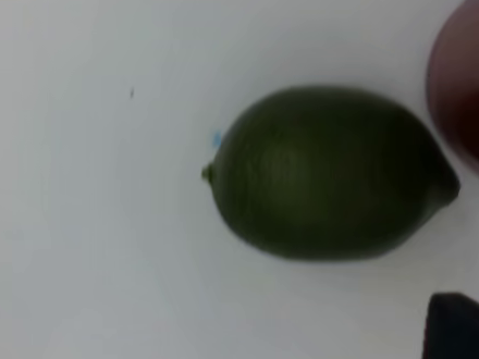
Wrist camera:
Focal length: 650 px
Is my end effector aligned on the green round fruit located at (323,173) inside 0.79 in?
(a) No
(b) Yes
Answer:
a
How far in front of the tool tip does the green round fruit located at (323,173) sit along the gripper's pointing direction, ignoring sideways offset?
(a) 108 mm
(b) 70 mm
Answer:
b
